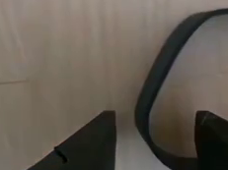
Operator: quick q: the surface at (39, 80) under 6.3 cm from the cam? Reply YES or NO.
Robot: NO
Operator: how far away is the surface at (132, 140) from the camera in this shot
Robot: ~11.3 cm
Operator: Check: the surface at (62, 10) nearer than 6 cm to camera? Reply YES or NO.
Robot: NO
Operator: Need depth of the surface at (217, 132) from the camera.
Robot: ~8.7 cm
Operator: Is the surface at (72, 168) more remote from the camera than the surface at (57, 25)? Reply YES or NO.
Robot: NO
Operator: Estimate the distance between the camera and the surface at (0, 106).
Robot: ~10.7 cm
